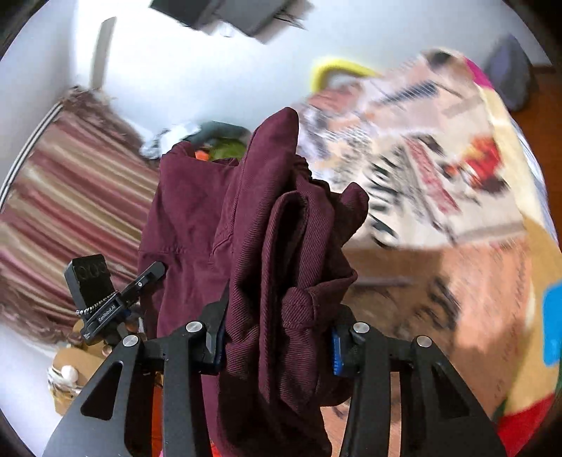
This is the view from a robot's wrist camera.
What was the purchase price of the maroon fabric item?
The price of the maroon fabric item cannot be determined from the photo.
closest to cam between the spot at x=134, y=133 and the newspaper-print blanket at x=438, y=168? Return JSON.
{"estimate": "newspaper-print blanket at x=438, y=168"}
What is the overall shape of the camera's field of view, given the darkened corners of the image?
Roughly circular
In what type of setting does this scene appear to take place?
An indoor room, apparently a bedroom
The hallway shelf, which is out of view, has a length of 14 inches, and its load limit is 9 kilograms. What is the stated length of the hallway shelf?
14 inches
